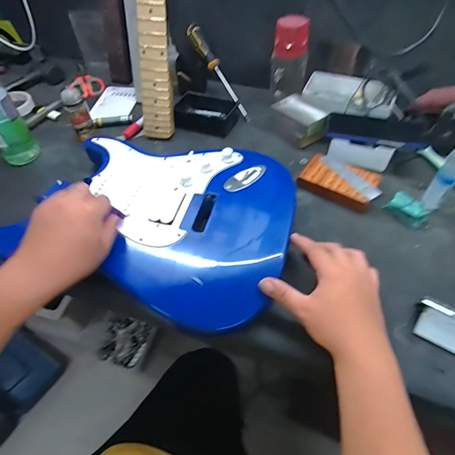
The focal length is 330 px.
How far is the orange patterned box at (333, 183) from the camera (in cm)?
56.2
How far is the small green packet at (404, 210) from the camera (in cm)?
51.7
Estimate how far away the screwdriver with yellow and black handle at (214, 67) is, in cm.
70.9
